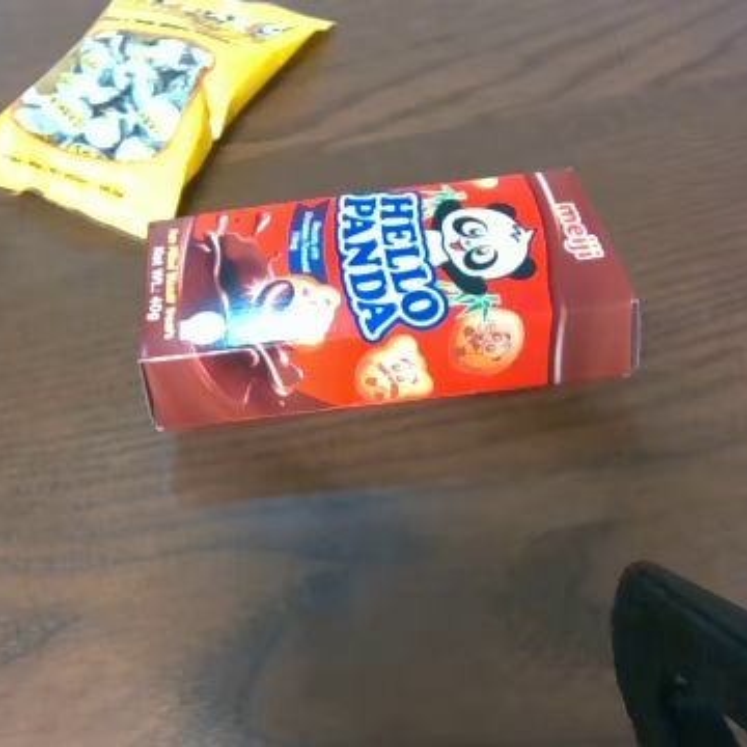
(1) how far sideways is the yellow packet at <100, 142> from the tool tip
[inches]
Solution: left: 2.9
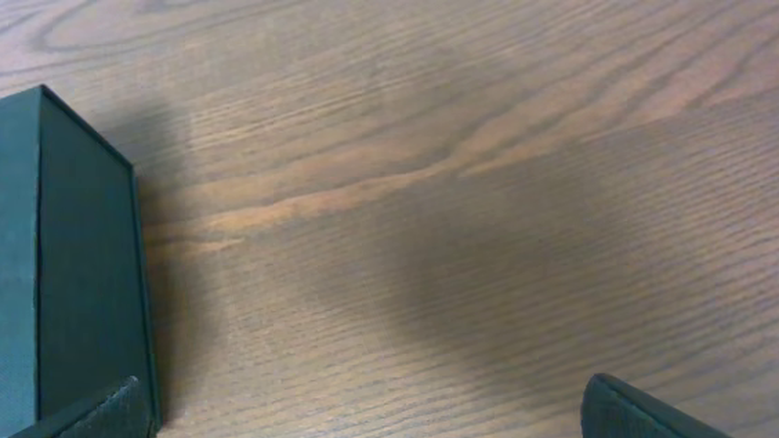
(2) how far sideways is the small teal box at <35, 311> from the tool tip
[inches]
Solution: left: 5.3
